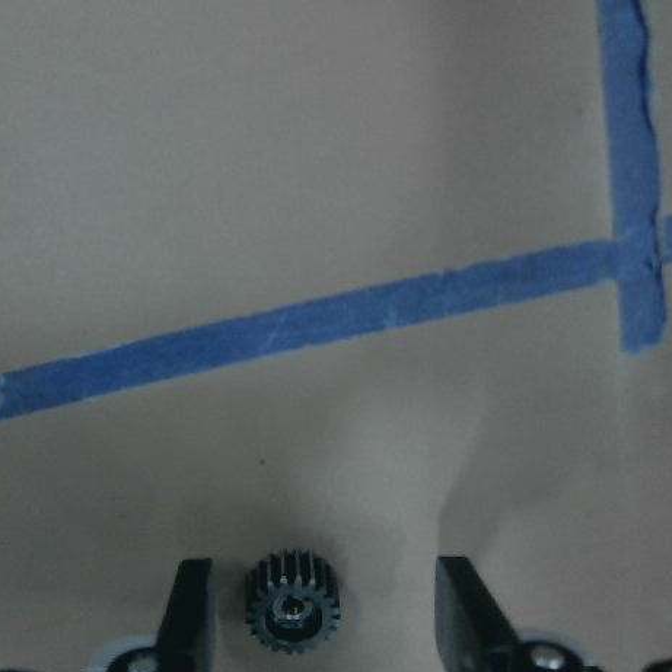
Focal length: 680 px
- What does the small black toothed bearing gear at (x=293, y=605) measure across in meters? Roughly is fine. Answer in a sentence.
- A grasp on the small black toothed bearing gear at (x=293, y=605) requires a jaw opening of about 0.02 metres.
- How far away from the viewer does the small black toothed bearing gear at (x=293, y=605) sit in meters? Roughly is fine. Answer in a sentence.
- The photo places the small black toothed bearing gear at (x=293, y=605) at a depth of 0.16 metres.
